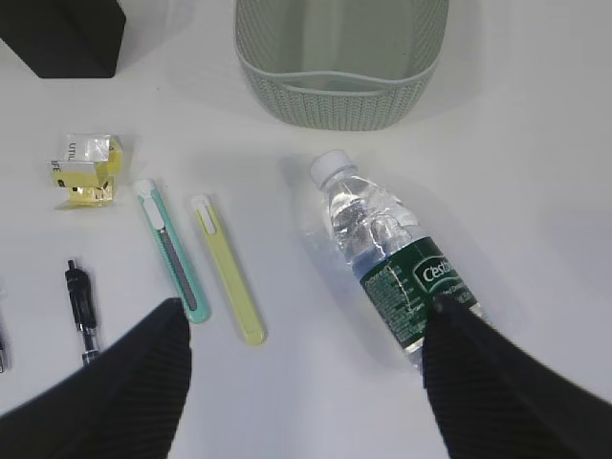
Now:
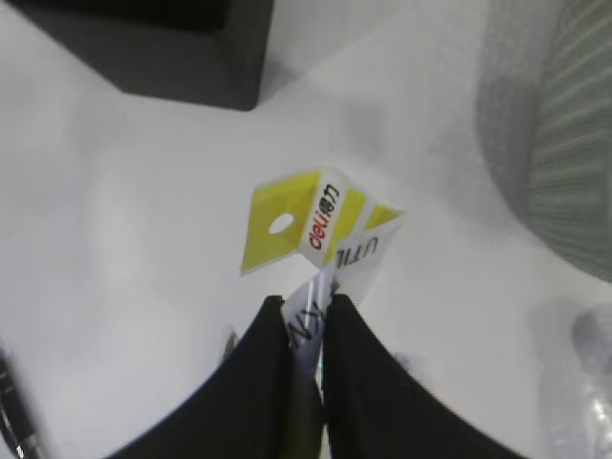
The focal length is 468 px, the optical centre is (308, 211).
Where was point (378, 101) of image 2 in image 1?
[184, 66]
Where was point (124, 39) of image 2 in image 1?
[21, 13]
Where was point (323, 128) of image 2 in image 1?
[153, 82]
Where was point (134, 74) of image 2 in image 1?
[39, 50]
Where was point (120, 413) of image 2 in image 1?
[25, 250]
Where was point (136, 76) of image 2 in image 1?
[41, 54]
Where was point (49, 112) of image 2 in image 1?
[2, 93]
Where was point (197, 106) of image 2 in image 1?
[83, 80]
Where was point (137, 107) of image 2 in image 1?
[50, 85]
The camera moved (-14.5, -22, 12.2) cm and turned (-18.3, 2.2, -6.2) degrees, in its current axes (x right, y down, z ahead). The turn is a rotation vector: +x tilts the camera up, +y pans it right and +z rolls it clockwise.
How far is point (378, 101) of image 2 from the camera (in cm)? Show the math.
Same point in image 1: (184, 66)
Lens distortion: small
With the camera's turn undone = (184, 66) rotated by (18.3, -2.2, 6.2) degrees = (169, -143)
Shift in y = -143 - 101 = -244 px
Pixels from centre = -143 - 211 = -354 px
Depth = (focal length * move down - pixels from centre * move ahead) / shift = (468 * (-22) - (-354) * 12.2) / (-244) = (-10296 - (-4318.8)) / (-244) = -5977.2 / (-244) = 24.5 cm
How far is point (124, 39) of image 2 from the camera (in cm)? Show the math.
Same point in image 1: (21, 13)
Lens distortion: small
With the camera's turn undone = (21, 13) rotated by (18.3, -2.2, 6.2) degrees = (-40, -253)
Shift in y = -253 - 39 = -292 px
Pixels from centre = -253 - 211 = -464 px
Depth = (focal length * move down - pixels from centre * move ahead) / shift = (468 * (-22) - (-464) * 12.2) / (-292) = (-10296 - (-5660.8)) / (-292) = -4635.2 / (-292) = 15.9 cm
